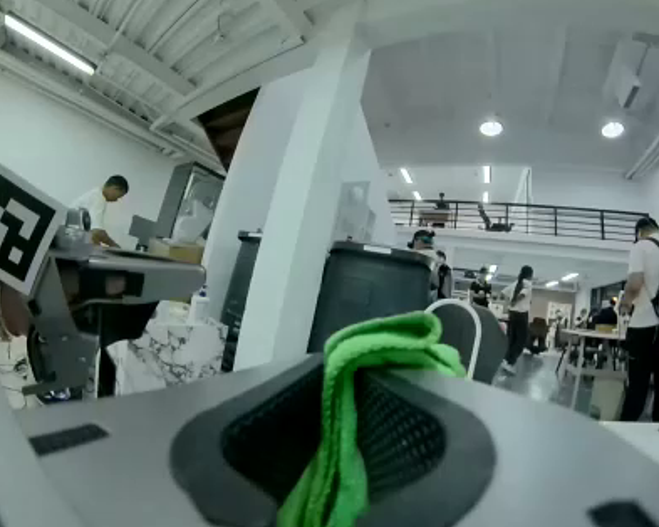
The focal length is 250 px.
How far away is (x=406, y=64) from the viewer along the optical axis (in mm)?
3684

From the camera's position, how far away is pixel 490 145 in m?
4.98

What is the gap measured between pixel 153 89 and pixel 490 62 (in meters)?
5.19

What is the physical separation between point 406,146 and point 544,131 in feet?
10.74

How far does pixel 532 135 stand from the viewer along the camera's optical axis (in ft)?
13.86

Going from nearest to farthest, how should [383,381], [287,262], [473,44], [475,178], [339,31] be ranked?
[383,381], [287,262], [339,31], [473,44], [475,178]

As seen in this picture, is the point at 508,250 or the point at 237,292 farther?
the point at 508,250

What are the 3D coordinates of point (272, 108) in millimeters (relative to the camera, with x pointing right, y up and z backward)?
(-505, 1313, -1909)

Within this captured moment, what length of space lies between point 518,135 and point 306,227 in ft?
20.19

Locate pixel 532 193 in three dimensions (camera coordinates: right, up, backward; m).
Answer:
(4.876, 1.577, -4.885)

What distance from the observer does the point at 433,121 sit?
4.89 meters

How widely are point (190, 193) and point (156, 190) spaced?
167.0cm

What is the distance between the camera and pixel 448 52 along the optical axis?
3.16 metres

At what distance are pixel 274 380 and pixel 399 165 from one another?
675.1 cm

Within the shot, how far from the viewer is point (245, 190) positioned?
1859mm

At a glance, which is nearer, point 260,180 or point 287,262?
point 287,262

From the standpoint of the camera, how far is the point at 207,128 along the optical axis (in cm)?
279.0

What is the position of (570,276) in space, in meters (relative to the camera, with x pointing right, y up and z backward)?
(5.527, -0.441, -4.457)

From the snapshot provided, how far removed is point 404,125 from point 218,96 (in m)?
4.51

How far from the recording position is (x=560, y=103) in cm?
317.3

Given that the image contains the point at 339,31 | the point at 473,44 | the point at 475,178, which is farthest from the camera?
the point at 475,178

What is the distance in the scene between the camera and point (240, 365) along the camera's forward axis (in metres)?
1.07

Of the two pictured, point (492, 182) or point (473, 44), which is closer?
point (473, 44)
